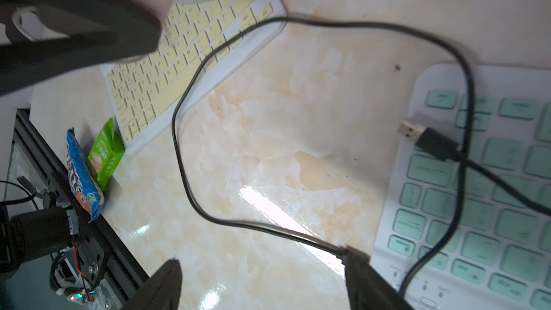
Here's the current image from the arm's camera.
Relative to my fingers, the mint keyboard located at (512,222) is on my right.
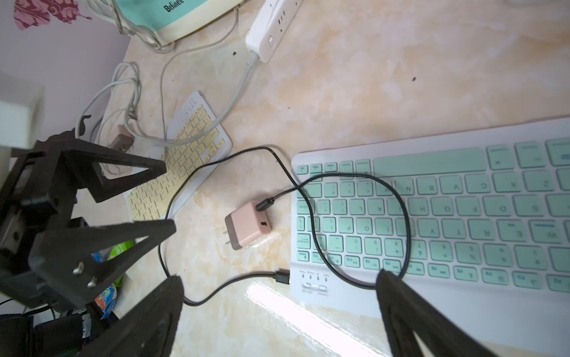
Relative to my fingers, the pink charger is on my left.
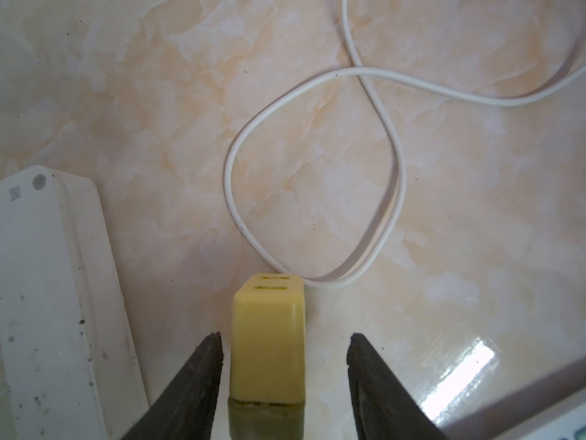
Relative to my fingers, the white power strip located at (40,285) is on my left.
